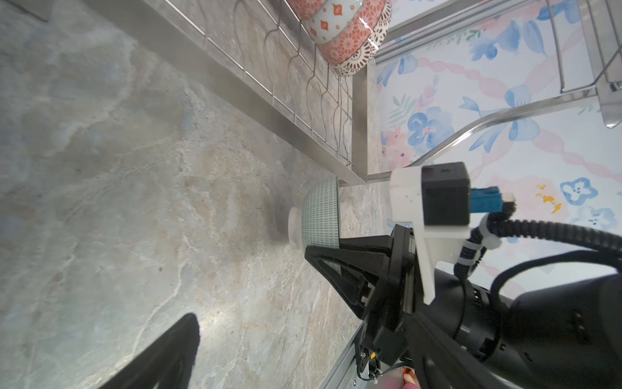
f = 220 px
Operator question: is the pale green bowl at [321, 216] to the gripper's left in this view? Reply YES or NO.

NO

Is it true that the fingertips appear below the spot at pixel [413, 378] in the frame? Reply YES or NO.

NO

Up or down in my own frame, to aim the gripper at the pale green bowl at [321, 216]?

Down

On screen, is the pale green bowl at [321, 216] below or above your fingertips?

Above

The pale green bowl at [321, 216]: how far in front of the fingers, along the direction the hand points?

Approximately 125 millimetres

